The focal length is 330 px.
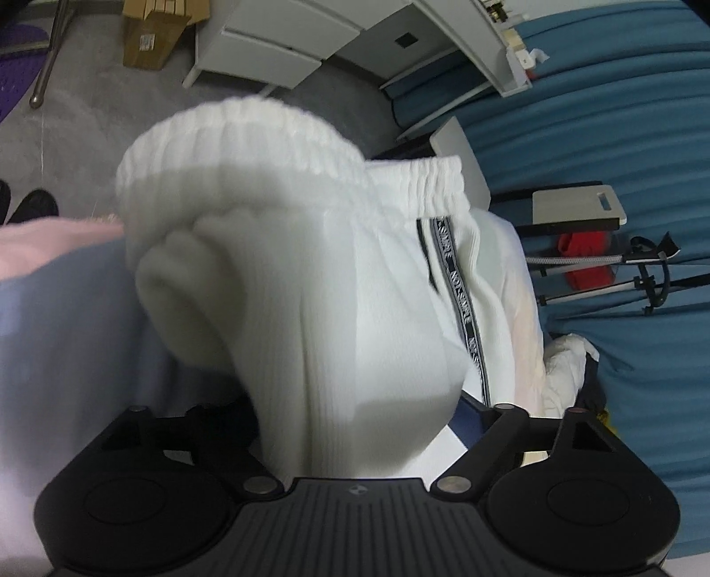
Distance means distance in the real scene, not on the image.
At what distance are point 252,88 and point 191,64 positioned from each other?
249mm

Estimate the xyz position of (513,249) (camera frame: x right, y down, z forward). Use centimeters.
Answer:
(24.3, -9.9, 48.9)

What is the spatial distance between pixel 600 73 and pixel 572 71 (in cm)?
14.9

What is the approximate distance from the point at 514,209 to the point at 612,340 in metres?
0.775

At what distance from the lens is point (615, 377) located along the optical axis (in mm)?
1256

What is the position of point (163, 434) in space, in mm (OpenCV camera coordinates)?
(-55, 34, 77)

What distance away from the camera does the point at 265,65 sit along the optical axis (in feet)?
2.397

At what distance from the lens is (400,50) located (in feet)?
4.139

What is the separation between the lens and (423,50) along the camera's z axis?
1274 millimetres

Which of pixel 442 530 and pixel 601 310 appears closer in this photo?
pixel 442 530

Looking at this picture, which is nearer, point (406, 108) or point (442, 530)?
point (442, 530)

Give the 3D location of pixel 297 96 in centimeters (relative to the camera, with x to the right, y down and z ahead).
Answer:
(-24.7, -83.8, 109.8)

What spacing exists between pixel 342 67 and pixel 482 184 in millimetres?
907

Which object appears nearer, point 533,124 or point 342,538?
point 342,538

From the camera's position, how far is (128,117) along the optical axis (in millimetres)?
610

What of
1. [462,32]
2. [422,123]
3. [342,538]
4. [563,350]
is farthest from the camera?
[422,123]

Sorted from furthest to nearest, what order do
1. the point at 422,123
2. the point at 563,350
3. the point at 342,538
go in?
the point at 422,123, the point at 563,350, the point at 342,538

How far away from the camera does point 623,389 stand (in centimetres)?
123.3

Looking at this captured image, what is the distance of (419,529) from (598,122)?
1.736 meters

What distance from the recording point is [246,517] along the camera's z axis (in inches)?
2.01

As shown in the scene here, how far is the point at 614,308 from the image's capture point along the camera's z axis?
1.220 m

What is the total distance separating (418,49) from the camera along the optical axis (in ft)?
4.144

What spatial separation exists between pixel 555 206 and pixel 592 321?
2.040 feet
